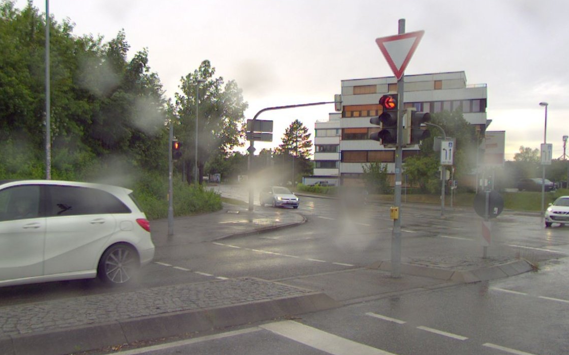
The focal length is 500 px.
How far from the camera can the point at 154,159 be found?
27.5m

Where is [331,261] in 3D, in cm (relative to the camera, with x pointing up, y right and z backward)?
(-165, 92, -1036)

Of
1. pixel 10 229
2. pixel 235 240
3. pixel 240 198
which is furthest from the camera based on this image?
pixel 240 198

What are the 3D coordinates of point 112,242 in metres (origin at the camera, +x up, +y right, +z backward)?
(-0.93, -2.55, -7.09)

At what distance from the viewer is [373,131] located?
30.0 feet

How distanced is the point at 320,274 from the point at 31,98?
13.4 meters

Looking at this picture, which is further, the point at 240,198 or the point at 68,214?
the point at 240,198

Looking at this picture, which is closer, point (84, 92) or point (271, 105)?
point (84, 92)

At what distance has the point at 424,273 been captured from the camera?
8919mm

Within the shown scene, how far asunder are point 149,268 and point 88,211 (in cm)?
139

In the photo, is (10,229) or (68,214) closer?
(10,229)

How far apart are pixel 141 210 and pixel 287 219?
1257cm

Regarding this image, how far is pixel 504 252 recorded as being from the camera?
35.9 ft

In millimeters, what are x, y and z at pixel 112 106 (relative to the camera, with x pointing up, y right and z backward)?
(3024, -7541, -21069)

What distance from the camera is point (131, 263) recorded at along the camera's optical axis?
24.1ft

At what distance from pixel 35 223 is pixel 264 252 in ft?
18.9

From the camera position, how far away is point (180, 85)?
4950 cm

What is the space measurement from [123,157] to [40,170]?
6.61 m

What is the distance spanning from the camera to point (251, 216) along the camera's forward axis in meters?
16.9

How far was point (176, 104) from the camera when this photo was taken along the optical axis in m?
59.2

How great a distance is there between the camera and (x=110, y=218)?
707 cm

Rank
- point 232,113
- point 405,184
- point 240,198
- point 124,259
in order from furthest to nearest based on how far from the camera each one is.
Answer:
point 405,184 > point 232,113 > point 240,198 > point 124,259

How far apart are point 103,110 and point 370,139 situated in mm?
15728
